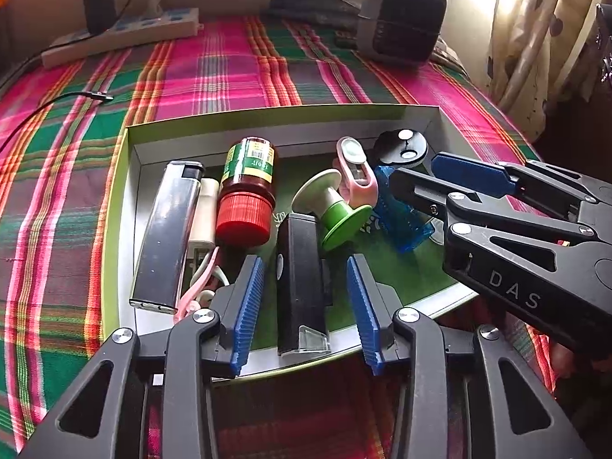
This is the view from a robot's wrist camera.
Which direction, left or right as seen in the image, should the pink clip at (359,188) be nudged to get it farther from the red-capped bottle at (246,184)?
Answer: Right.
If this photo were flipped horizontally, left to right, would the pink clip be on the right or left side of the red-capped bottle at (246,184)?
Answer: Left.
